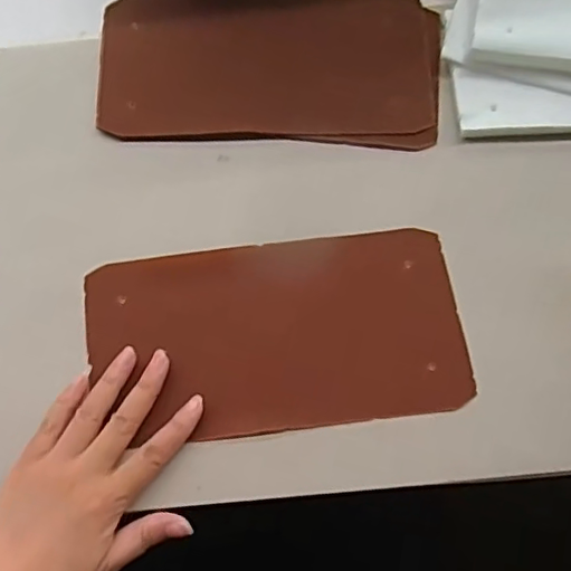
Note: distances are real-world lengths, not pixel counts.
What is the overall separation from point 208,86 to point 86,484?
0.310 metres

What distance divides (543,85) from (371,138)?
12.9 centimetres

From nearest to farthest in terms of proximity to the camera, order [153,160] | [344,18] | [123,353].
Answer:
[123,353], [153,160], [344,18]

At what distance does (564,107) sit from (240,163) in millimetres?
239

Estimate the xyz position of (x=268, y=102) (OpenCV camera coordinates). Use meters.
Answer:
(-0.014, -0.144, 0.504)

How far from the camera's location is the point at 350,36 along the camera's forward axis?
20.64 inches

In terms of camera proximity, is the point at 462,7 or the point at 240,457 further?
the point at 462,7

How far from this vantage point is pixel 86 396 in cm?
40.9

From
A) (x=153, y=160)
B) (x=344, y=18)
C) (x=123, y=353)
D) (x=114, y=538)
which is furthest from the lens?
(x=344, y=18)

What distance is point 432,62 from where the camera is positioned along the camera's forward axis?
0.509 metres

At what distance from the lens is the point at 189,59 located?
19.91 inches

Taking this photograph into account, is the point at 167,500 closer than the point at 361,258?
Yes

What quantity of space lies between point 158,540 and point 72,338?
0.145m

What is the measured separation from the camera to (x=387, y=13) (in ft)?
1.727

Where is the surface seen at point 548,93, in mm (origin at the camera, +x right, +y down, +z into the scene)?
(191, -141, 492)

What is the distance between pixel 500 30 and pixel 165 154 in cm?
26.1

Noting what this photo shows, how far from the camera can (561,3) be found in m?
0.495

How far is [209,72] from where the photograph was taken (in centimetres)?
50.6

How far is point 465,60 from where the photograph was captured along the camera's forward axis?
0.497 meters

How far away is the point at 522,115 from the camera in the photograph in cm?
48.8

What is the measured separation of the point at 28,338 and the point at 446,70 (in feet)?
1.214

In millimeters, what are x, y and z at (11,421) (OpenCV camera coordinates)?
(-181, 90, 408)

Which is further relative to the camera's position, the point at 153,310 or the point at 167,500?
the point at 153,310
